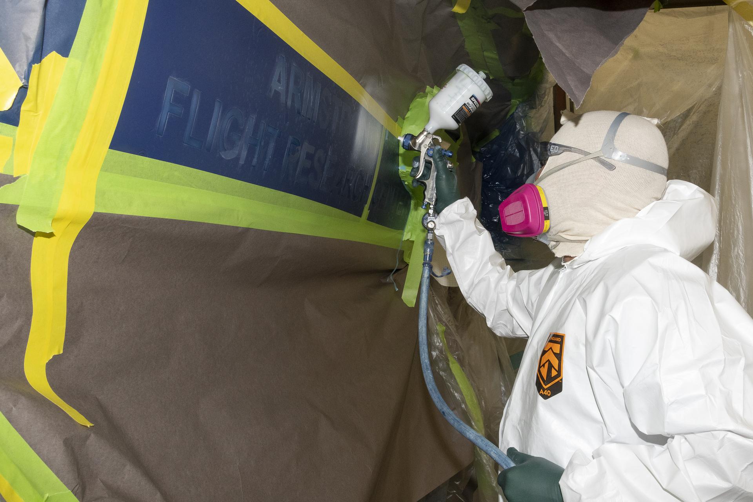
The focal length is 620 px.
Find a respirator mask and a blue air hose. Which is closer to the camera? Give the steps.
Respirator mask: pixel (534, 196), depth ≈ 105.2 cm
Blue air hose: pixel (428, 367), depth ≈ 120.8 cm
Depths: 105.2 < 120.8
Closer: respirator mask
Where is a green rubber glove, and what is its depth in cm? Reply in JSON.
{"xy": [441, 180], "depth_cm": 122.9}
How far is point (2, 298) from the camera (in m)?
0.661
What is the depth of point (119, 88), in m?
0.707
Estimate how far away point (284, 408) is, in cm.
94.7
